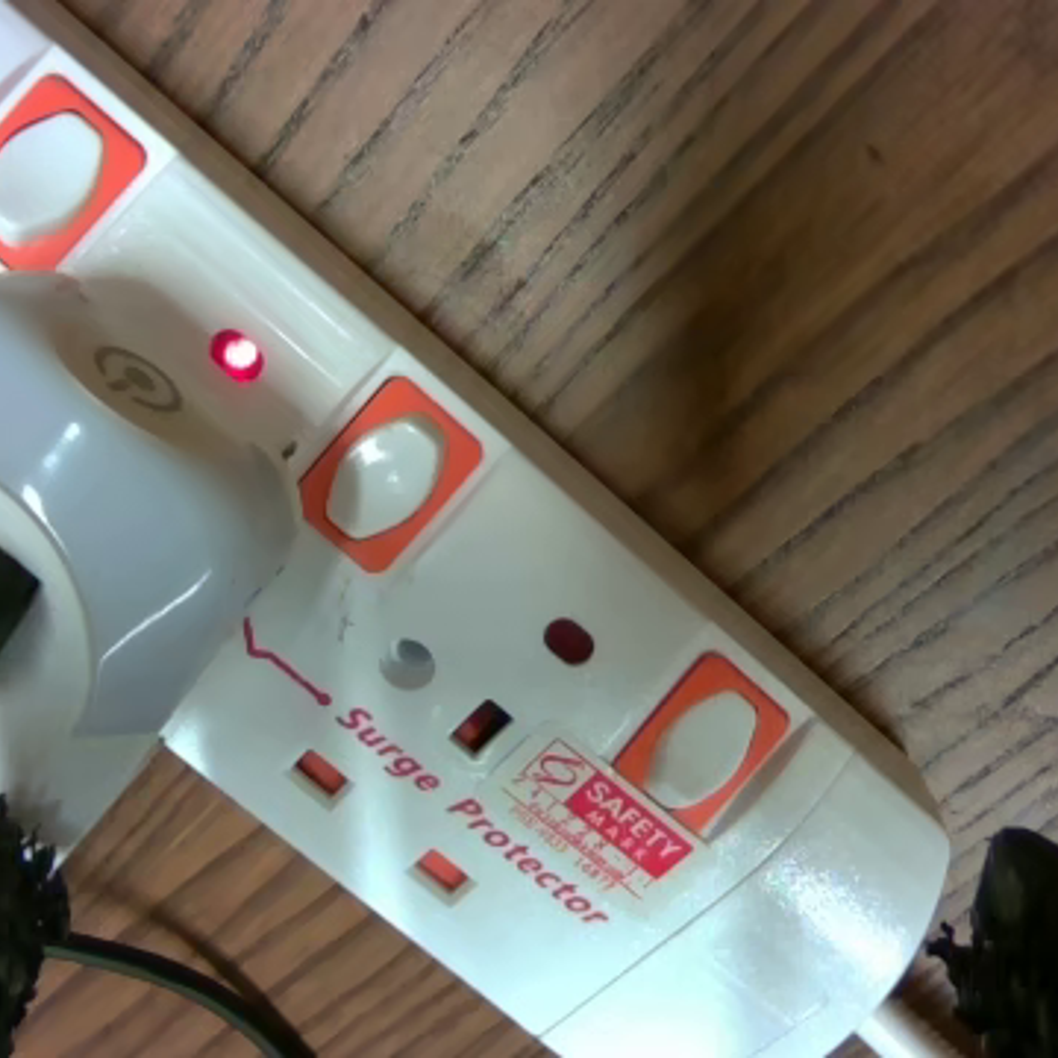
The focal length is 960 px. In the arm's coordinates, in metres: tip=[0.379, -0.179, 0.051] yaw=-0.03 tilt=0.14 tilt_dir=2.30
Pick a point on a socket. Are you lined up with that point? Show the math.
Socket: pixel (556, 733)
Going straight down, the gripper lands at: (541, 718)
Gap right in the image ≈ 0.002 m
Gap up in the image ≈ -0.002 m
Image right, in the arm's axes = (cos(yaw), sin(yaw)) = (cos(-0.03), sin(-0.03)) = (1.000, -0.030)
Image up, in the arm's axes = (-sin(yaw), cos(yaw)) = (0.030, 1.000)
Move = gap right * image right + gap up * image up = 0.002 * (1.000, -0.030) + (-0.002) * (0.030, 1.000) = (0.002, -0.002) m
Target = tip + move = (0.379, -0.179) + (0.002, -0.002) = (0.381, -0.181) m
Distance to move = sqrt(0.002^2 + (-0.002)^2) = 0.003 m
Lined up (within 0.02 m)? 0.003 < 0.02, so yes
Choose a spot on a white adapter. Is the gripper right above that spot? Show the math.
White adapter: pixel (121, 486)
Going straight down, the gripper lands at: (541, 718)
Gap right in the image ≈ -0.037 m
Gap up in the image ≈ 0.038 m
Image right, in the arm's axes = (cos(yaw), sin(yaw)) = (cos(-0.03), sin(-0.03)) = (1.000, -0.030)
Image up, in the arm's axes = (-sin(yaw), cos(yaw)) = (0.030, 1.000)
Move = gap right * image right + gap up * image up = -0.037 * (1.000, -0.030) + 0.038 * (0.030, 1.000) = (-0.036, 0.039) m
Target = tip + move = (0.379, -0.179) + (-0.036, 0.039) = (0.343, -0.140) m
Distance to move = sqrt((-0.036)^2 + 0.039^2) = 0.053 m
Lined up (within 0.02 m)? 0.053 >= 0.02, so no
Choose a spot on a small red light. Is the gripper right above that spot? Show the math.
Small red light: pixel (236, 360)
Going straight down, the gripper lands at: (541, 718)
Gap right in the image ≈ -0.038 m
Gap up in the image ≈ 0.045 m
Image right, in the arm's axes = (cos(yaw), sin(yaw)) = (cos(-0.03), sin(-0.03)) = (1.000, -0.030)
Image up, in the arm's axes = (-sin(yaw), cos(yaw)) = (0.030, 1.000)
Move = gap right * image right + gap up * image up = -0.038 * (1.000, -0.030) + 0.045 * (0.030, 1.000) = (-0.037, 0.046) m
Target = tip + move = (0.379, -0.179) + (-0.037, 0.046) = (0.342, -0.133) m
Distance to move = sqrt((-0.037)^2 + 0.046^2) = 0.059 m
Lined up (within 0.02 m)? 0.059 >= 0.02, so no
